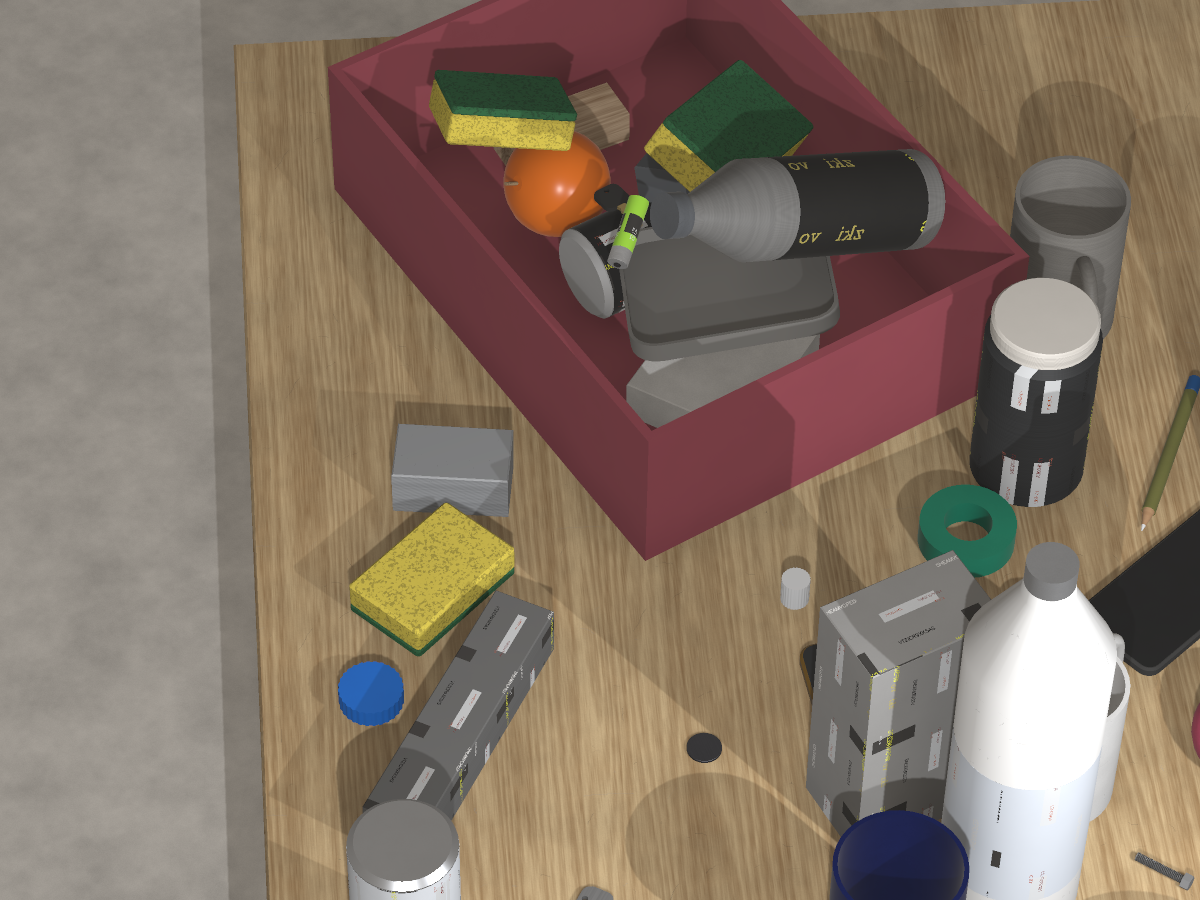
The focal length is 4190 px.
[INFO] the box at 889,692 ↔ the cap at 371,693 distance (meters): 0.4
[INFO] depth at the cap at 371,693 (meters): 2.7
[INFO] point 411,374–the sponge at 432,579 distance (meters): 0.2
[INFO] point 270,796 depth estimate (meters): 2.6
